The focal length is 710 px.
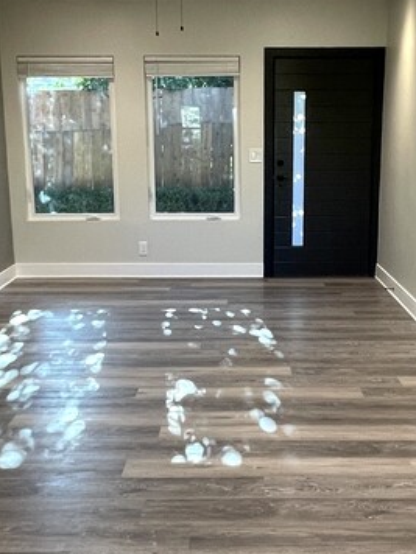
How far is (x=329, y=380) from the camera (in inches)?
161

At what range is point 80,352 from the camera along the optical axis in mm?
4745

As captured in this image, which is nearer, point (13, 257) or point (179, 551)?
point (179, 551)

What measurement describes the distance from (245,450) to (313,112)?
429cm

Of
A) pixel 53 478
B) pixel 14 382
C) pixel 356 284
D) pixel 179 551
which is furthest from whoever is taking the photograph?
pixel 356 284

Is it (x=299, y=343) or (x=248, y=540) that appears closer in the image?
(x=248, y=540)

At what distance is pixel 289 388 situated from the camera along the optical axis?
398cm

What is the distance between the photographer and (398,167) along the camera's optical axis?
5.98 metres

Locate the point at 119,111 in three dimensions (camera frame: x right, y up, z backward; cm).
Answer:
(-83, 157, -682)

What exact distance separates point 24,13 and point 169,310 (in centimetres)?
316

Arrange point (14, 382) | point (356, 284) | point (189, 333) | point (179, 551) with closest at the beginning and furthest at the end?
point (179, 551) → point (14, 382) → point (189, 333) → point (356, 284)

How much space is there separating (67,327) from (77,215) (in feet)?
6.51

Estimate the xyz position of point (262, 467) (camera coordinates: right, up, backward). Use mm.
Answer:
(238, -822, -3020)

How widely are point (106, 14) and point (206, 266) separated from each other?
252cm

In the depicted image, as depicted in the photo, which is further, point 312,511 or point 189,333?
point 189,333

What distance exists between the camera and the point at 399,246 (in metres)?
5.93

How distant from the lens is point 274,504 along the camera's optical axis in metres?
2.71

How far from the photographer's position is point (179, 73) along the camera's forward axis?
6.74m

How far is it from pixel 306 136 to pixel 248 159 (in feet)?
1.94

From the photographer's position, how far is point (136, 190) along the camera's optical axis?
274 inches

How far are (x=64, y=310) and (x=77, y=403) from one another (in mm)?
2143

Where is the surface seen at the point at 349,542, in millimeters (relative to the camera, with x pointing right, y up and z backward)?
(498, -931, -2435)

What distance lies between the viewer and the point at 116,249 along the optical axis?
23.3 ft
